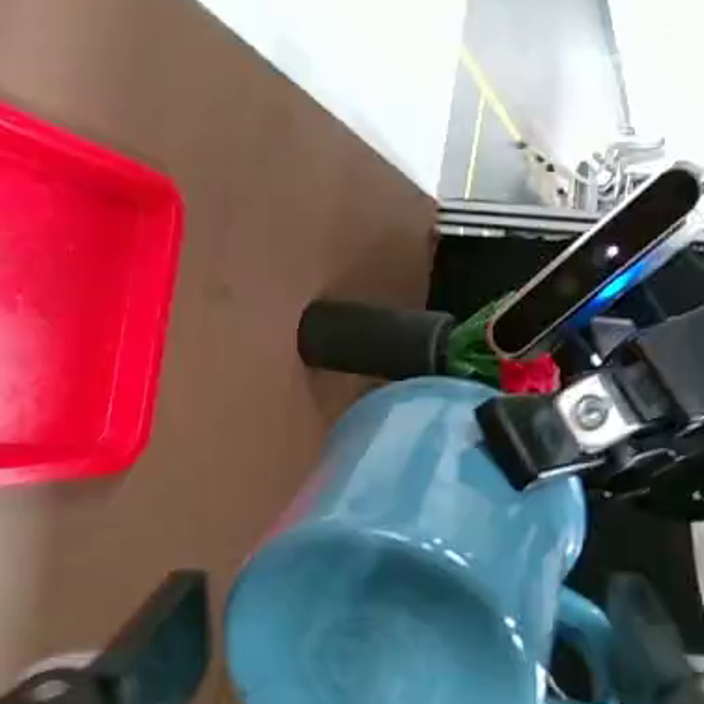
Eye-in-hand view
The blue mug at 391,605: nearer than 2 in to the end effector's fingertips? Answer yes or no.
yes
